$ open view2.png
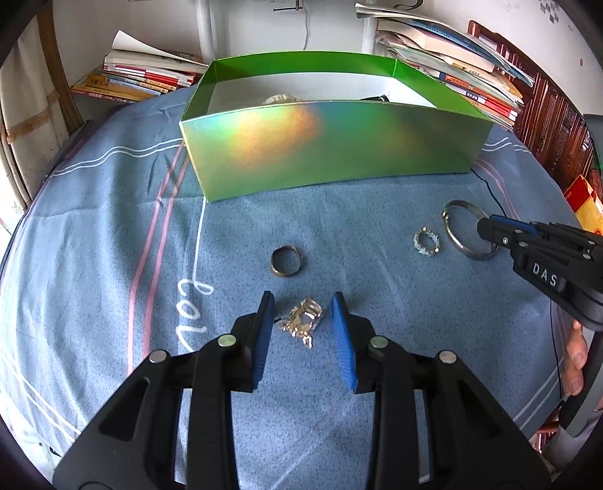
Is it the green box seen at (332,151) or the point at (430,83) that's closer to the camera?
the green box seen at (332,151)
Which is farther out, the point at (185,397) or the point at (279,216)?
the point at (279,216)
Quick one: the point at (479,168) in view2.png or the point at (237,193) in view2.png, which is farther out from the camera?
the point at (479,168) in view2.png
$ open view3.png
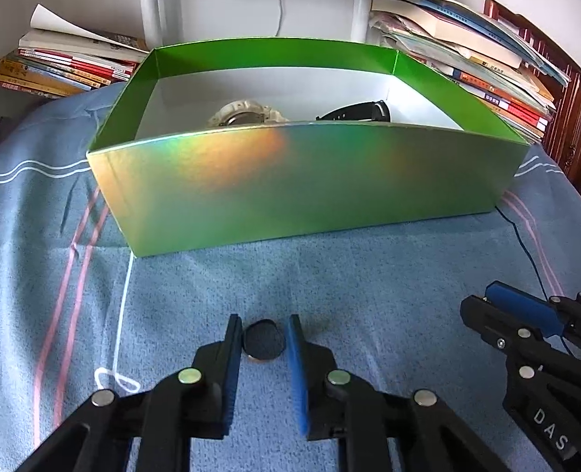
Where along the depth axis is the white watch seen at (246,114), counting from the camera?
0.190m
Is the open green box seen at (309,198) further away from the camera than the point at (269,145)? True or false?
true
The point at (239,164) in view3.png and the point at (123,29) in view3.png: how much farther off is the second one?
0.243m
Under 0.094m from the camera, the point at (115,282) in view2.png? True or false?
false
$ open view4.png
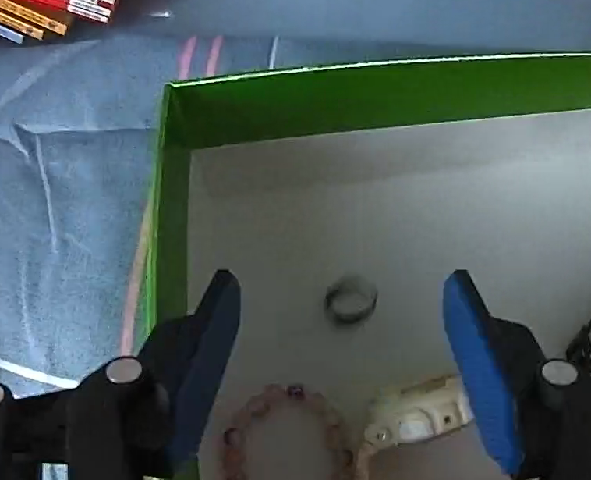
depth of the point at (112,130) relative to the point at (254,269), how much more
0.036m
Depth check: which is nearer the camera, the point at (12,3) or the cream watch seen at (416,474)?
the cream watch seen at (416,474)
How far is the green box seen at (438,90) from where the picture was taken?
0.160m
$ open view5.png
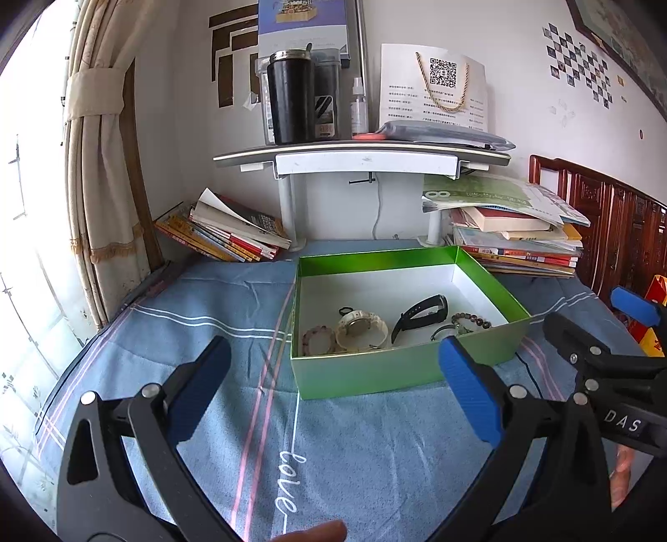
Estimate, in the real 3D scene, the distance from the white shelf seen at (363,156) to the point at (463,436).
0.345m
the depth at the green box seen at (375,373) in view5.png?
0.235m
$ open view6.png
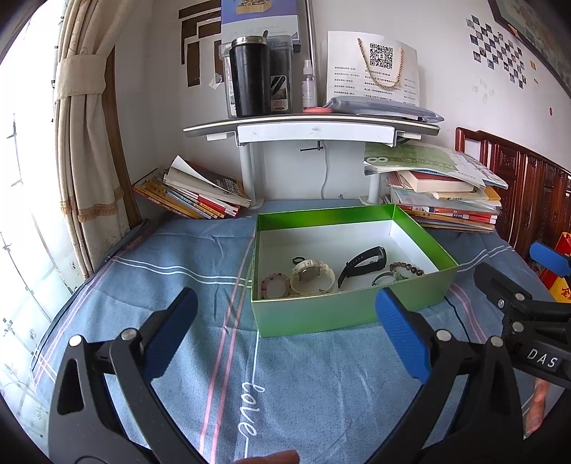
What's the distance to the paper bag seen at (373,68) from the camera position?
0.367m
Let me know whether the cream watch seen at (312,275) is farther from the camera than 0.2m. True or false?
true
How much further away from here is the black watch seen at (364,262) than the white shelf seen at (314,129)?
0.063m
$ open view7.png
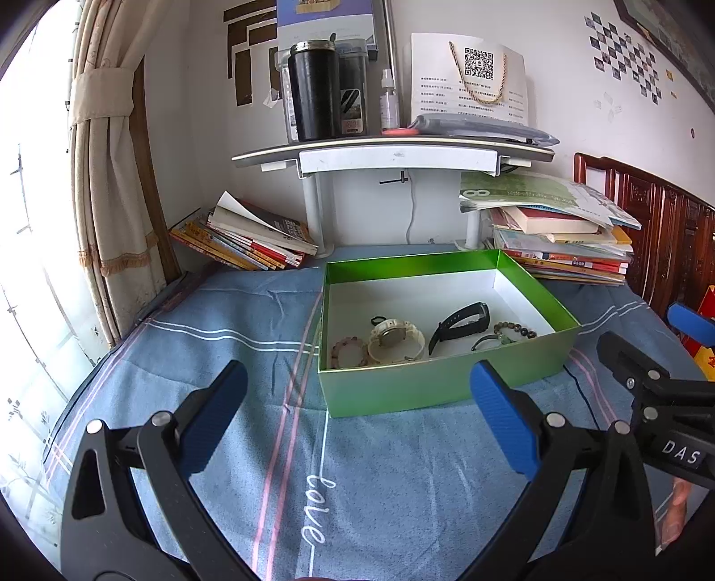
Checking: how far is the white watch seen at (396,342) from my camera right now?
0.316m
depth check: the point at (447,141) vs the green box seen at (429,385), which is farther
the point at (447,141)
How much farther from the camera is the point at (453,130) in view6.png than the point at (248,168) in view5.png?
0.164m
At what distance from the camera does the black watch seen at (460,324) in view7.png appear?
0.356m
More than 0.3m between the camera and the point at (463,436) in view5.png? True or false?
false
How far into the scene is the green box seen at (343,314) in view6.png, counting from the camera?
0.238m
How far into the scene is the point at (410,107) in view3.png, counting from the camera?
0.284m
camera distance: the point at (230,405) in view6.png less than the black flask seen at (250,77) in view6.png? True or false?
true
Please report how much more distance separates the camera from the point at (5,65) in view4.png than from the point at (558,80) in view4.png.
0.096m
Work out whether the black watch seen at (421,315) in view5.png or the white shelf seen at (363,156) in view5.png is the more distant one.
the black watch
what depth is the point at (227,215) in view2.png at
0.168m
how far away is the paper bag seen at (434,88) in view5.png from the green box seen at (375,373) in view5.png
0.494m
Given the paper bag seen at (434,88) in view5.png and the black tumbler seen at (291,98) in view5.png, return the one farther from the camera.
the paper bag
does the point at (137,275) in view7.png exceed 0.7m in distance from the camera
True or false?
false
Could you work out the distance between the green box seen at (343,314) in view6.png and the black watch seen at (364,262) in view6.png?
0.150m
